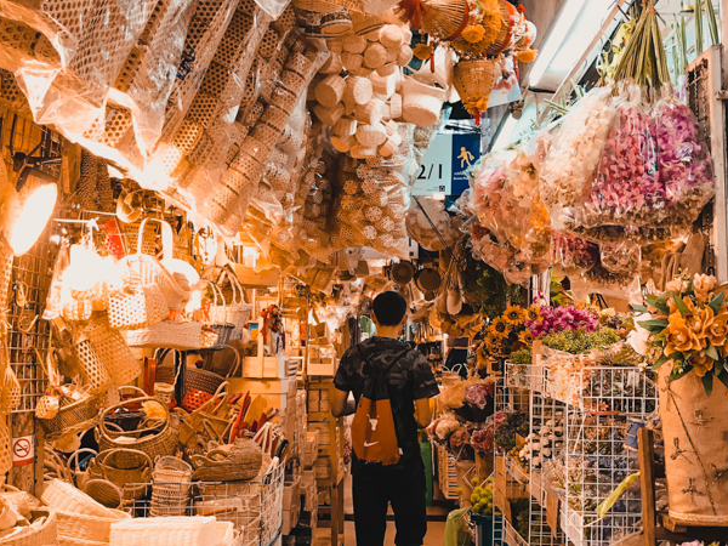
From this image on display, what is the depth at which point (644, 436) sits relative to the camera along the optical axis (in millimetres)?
1661

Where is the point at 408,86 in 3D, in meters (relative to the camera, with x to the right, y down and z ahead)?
(0.21, -0.89, 3.52)

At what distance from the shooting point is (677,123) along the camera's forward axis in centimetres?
205

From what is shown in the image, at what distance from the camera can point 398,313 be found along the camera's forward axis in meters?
4.25

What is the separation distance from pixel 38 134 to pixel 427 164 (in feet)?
9.77

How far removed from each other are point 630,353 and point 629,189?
56 centimetres

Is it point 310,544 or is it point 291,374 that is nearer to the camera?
point 310,544

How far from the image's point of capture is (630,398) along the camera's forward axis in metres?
2.55

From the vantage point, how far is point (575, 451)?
2.72 m

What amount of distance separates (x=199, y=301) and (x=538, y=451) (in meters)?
1.88

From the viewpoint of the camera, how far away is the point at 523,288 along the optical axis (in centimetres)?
536

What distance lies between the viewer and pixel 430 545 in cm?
680

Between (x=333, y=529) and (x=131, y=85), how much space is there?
19.0ft

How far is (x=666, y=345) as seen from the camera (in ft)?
5.17

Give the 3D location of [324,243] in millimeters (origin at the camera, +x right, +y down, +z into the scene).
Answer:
(-234, -176, 4340)

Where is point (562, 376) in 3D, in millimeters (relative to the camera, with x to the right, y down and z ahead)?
(759, 397, 2822)

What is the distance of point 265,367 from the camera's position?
5268 millimetres

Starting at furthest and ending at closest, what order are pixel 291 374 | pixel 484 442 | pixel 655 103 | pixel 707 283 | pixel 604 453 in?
1. pixel 291 374
2. pixel 484 442
3. pixel 604 453
4. pixel 655 103
5. pixel 707 283

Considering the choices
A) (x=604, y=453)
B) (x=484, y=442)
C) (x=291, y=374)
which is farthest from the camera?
(x=291, y=374)

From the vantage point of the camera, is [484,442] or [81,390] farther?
[484,442]

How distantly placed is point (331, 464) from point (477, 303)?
2.72 metres

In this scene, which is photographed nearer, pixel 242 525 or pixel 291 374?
pixel 242 525

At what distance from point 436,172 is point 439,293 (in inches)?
47.9
